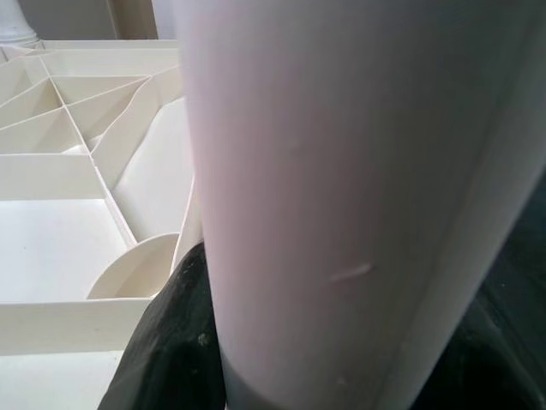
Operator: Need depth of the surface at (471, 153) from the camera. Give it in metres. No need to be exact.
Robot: That's 0.05 m.
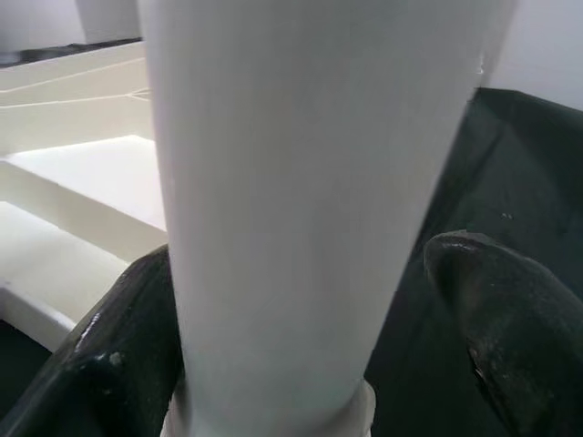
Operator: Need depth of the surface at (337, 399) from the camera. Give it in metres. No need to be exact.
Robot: That's 0.07 m.
